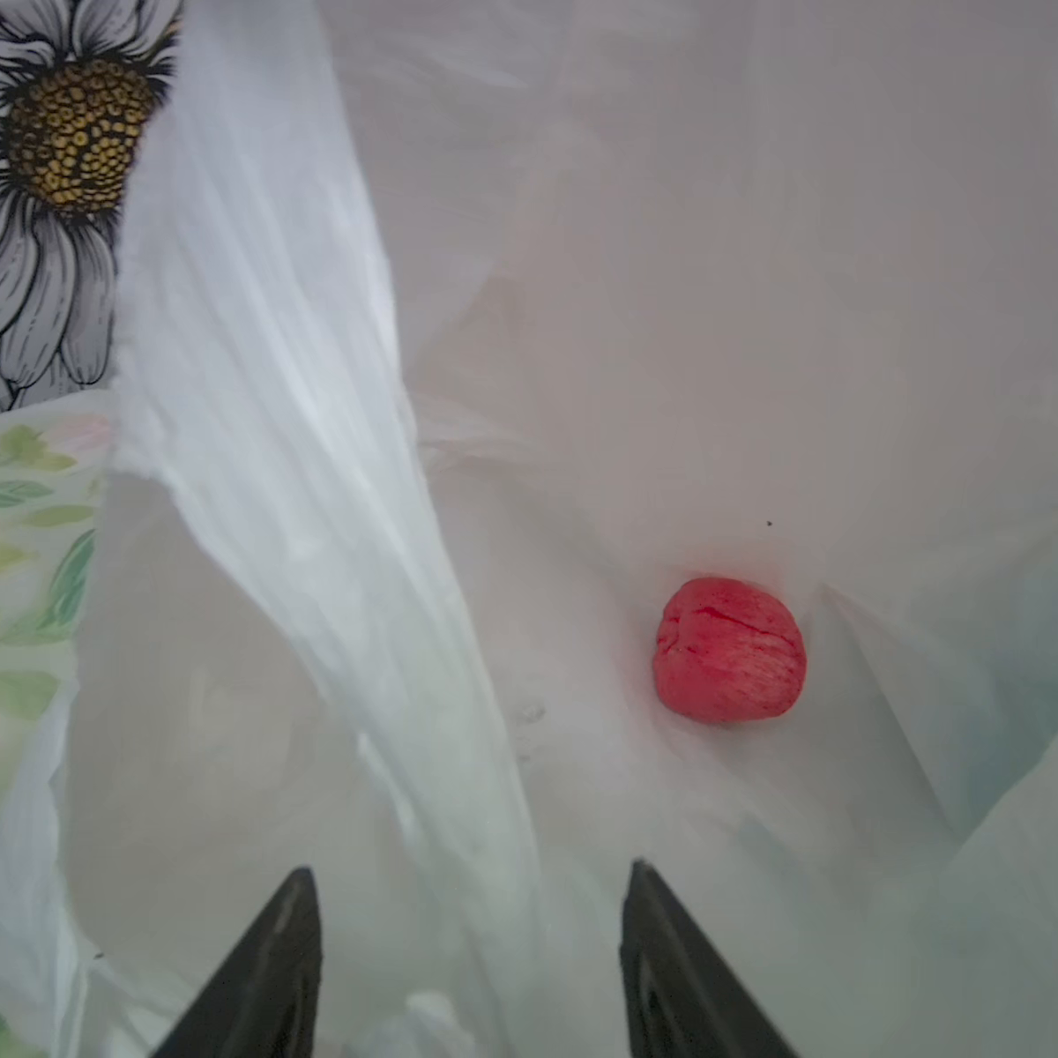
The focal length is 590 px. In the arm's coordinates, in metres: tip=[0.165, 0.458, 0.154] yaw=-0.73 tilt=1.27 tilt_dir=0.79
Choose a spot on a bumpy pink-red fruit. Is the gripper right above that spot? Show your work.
Bumpy pink-red fruit: pixel (731, 644)
Going straight down, the gripper lands: below the picture
Gap right in the picture ≈ 0.142 m
Gap up in the picture ≈ 0.138 m
Picture right, in the arm's axes = (cos(yaw), sin(yaw)) = (cos(-0.73), sin(-0.73)) = (0.745, -0.667)
Picture up, in the arm's axes = (-sin(yaw), cos(yaw)) = (0.667, 0.745)
Move = gap right × picture right + gap up × picture up = 0.142 × (0.745, -0.667) + 0.138 × (0.667, 0.745) = (0.198, 0.008) m
New position = tip + move = (0.165, 0.458) + (0.198, 0.008) = (0.363, 0.466) m
Length of the move = √(0.198² + 0.008²) = 0.198 m
Lined up (within 0.02 m)? 0.198 ≥ 0.02, so no
